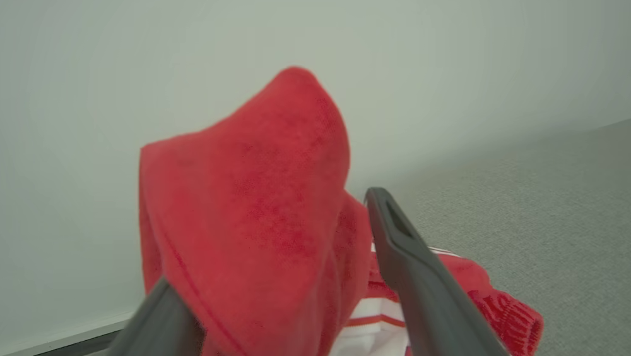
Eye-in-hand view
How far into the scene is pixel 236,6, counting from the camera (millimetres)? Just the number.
318
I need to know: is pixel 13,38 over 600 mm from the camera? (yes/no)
No
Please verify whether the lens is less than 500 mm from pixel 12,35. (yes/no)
Yes
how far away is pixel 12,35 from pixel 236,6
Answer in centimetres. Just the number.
21.5
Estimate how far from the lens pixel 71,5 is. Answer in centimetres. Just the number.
26.8
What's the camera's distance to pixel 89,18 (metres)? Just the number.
0.278
